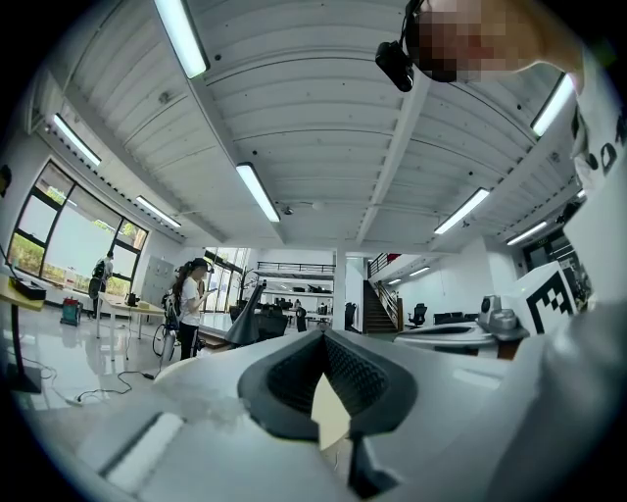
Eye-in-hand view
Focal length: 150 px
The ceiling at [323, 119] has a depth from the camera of 1.04 m.
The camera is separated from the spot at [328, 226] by 2.79 m.
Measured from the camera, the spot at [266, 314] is 1.76 m away.
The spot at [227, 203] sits 2.21 m from the camera.
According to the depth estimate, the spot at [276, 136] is 1.21 m from the camera.
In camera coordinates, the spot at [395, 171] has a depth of 1.32 m.
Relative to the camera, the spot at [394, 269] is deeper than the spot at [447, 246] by 1.74 m.
